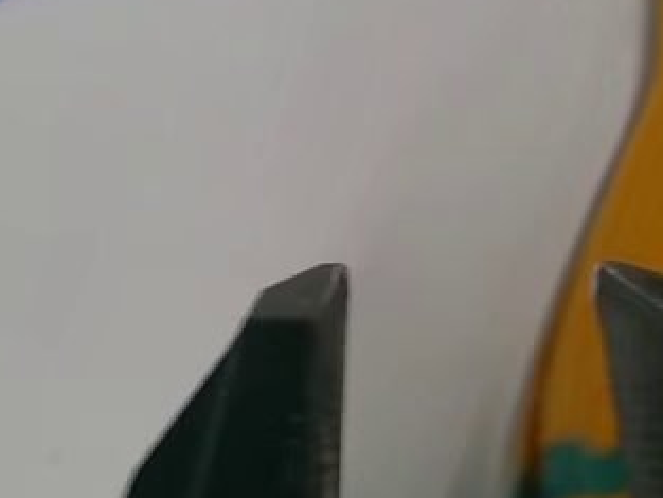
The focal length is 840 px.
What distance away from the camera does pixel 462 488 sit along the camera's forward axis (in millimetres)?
152

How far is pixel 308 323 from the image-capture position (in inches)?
3.19

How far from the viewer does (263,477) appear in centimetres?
6.5

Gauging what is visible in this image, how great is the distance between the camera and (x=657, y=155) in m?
0.18

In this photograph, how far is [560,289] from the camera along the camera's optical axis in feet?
0.56

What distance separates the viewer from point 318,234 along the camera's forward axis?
7.24 inches

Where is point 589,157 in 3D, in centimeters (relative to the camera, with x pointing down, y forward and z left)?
(-2.1, 19.0, -6.0)

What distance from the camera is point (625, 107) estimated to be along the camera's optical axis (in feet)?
0.65

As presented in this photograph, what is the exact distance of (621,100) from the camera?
199 millimetres

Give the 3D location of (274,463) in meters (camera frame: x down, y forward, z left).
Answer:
(0.016, 0.066, 0.004)

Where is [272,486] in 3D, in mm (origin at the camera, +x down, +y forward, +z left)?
(18, 64, 4)

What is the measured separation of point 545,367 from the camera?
0.16 meters
